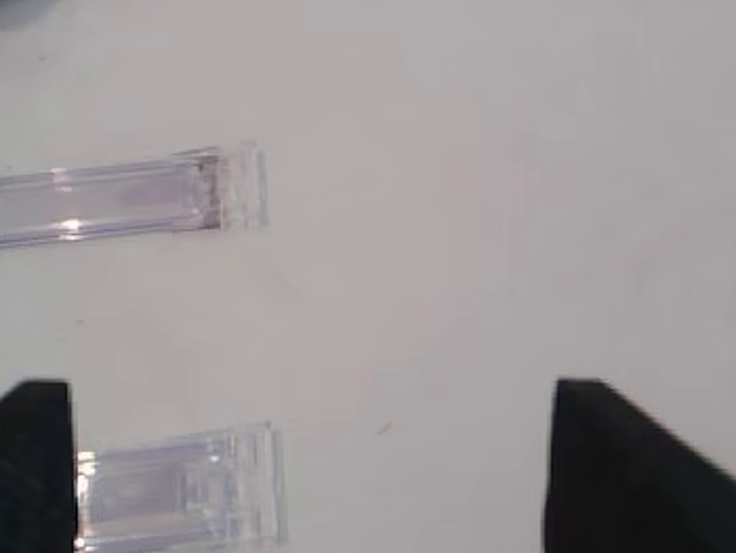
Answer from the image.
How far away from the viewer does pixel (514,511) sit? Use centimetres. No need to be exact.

33 centimetres

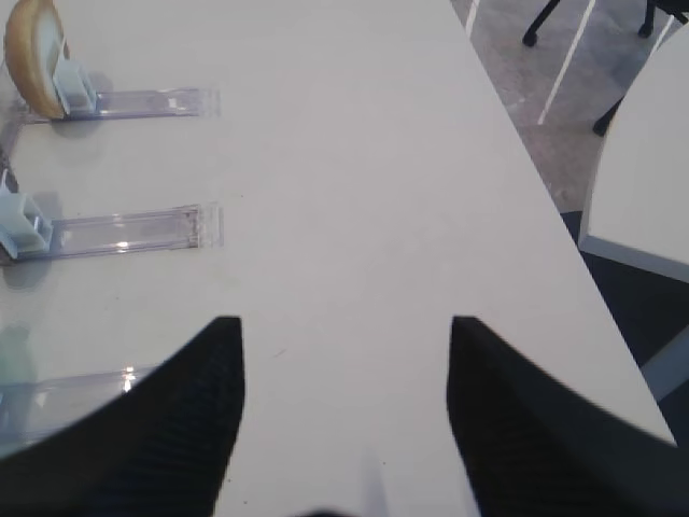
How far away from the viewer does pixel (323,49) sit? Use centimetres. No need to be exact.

55 centimetres

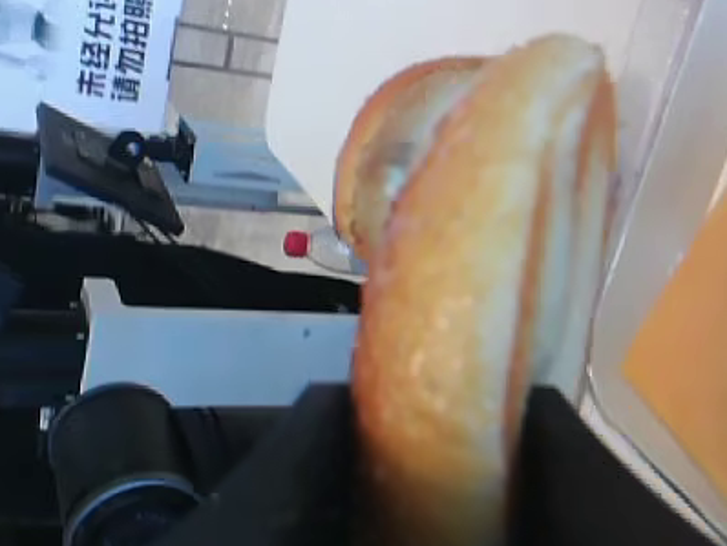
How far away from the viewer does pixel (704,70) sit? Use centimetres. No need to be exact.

26 centimetres

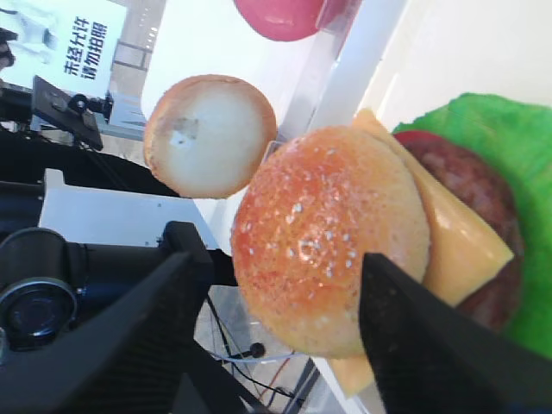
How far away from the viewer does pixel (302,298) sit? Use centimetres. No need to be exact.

15 centimetres

